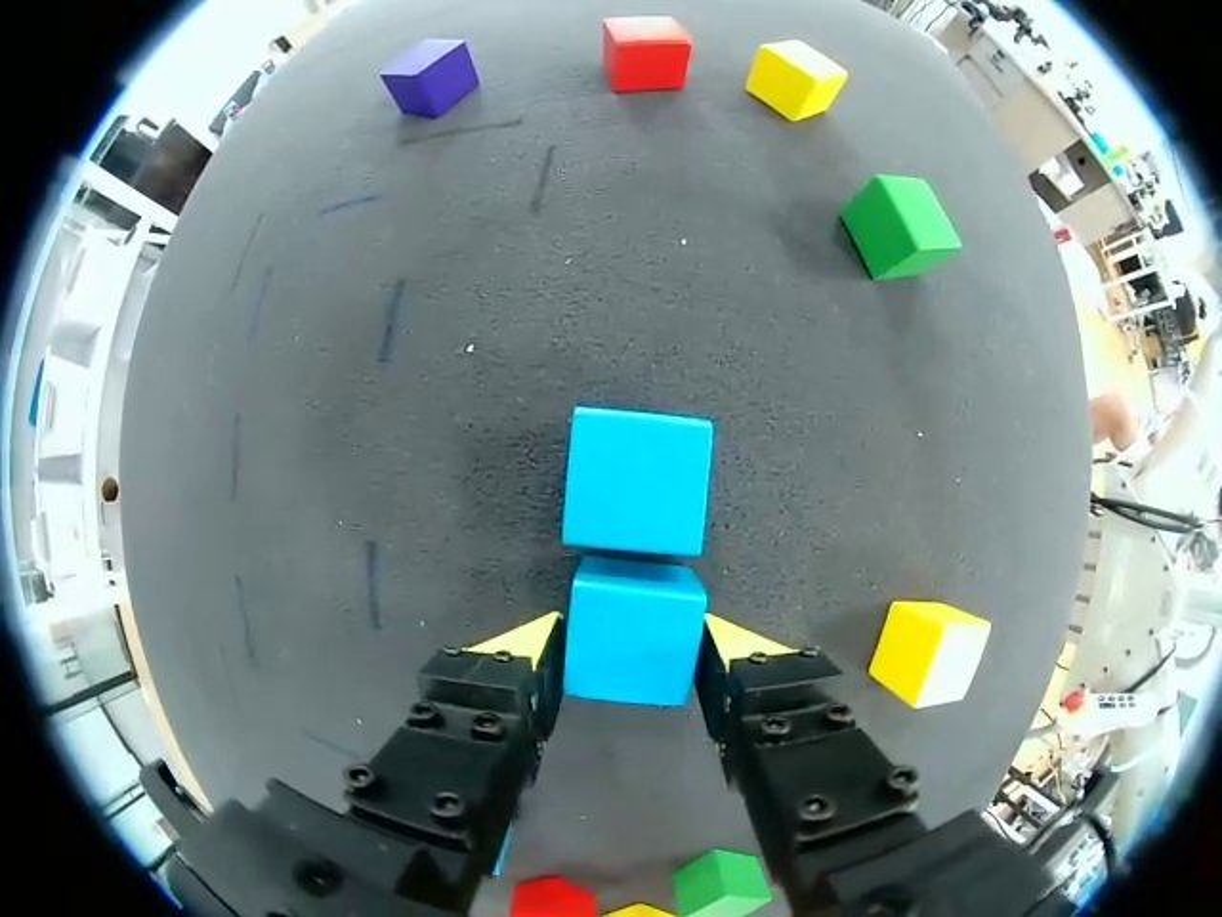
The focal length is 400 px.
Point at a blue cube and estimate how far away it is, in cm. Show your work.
Location: (638, 467)
Edges: (568, 476), (709, 488)
Size in the image = sqrt((709 - 568)^2 + (488 - 476)^2) = 142 px
Actual size ≈ 3.0 cm
Distance = focal length * actual size / size in the image = 400 * 3.0 / 142 = 8.5 cm
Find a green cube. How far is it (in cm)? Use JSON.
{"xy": [902, 230], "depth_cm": 9.0}
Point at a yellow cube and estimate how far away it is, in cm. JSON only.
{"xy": [930, 644], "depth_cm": 8.9}
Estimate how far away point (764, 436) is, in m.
0.12
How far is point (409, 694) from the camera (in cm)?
10.9
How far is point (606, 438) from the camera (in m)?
0.08
